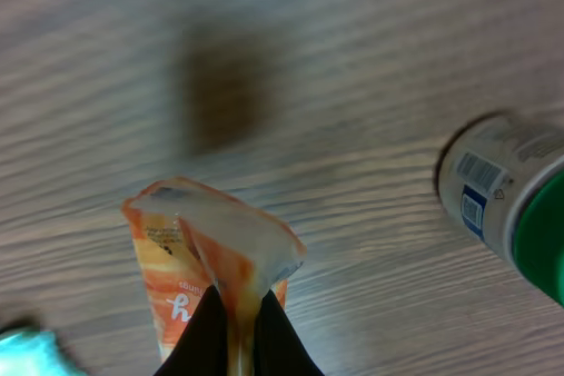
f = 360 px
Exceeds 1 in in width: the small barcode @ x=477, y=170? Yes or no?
no
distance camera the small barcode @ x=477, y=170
0.167 m
